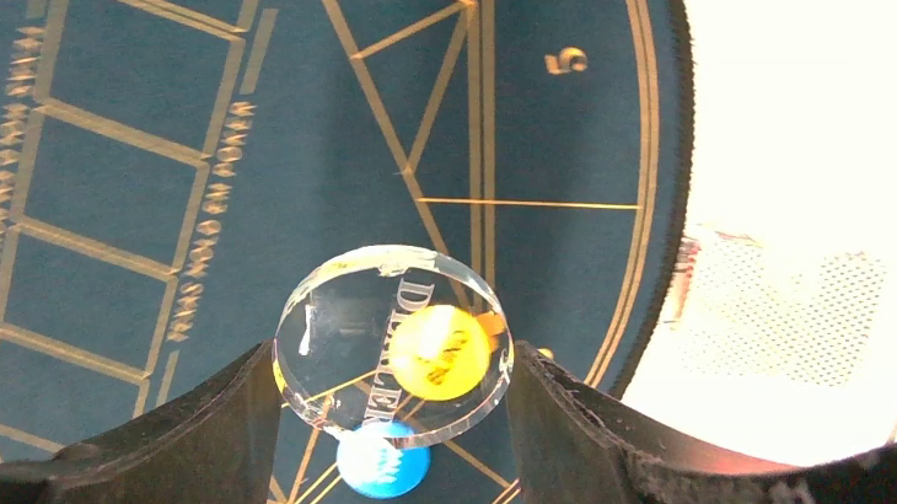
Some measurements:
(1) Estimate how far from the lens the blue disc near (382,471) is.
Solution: 29.6 centimetres.
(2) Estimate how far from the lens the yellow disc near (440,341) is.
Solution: 13.4 centimetres.
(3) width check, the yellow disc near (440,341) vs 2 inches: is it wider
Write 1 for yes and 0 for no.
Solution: 0
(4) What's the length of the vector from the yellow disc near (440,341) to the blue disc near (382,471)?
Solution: 18.6 centimetres.
